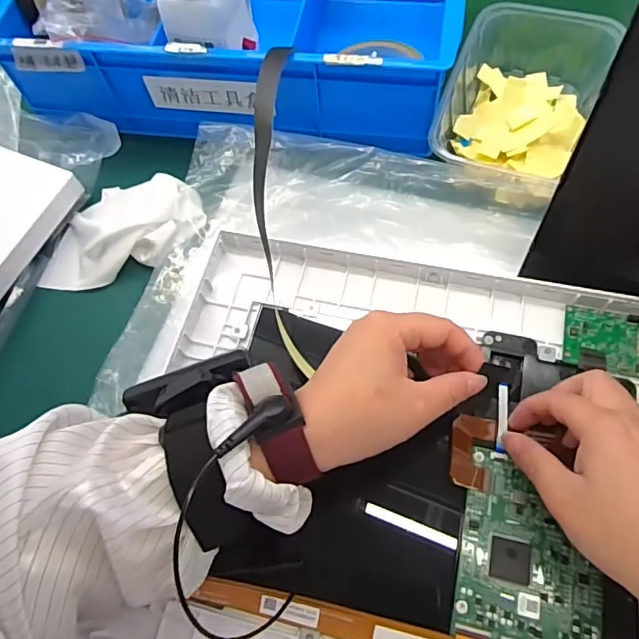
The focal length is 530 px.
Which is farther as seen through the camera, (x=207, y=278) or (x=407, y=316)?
(x=207, y=278)

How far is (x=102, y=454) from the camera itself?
0.748 feet

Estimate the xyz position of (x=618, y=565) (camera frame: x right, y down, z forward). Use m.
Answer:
(0.125, 0.103, 0.222)

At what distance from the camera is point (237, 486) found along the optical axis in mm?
216

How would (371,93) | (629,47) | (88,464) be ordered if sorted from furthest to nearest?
(371,93), (629,47), (88,464)

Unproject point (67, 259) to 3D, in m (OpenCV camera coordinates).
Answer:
(-0.193, -0.046, 0.405)

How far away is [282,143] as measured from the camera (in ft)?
1.271

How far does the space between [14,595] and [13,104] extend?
404mm

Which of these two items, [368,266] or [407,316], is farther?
[368,266]

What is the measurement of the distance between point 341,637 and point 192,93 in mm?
376

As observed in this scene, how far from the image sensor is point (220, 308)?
14.12 inches

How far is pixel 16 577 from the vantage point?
0.210 m

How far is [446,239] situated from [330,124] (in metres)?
0.125

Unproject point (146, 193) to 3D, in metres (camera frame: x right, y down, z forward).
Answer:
(-0.130, -0.095, 0.399)

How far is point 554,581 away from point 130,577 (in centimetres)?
20.4

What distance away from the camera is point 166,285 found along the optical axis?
0.373m

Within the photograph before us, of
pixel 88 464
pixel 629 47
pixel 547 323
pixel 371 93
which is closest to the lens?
pixel 88 464

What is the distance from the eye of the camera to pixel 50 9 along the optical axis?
0.373 meters

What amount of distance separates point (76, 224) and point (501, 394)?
1.096ft

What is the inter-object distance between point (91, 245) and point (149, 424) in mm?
194

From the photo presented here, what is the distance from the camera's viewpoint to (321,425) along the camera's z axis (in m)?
0.234

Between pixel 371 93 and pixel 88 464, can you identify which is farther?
pixel 371 93

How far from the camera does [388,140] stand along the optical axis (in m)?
0.397
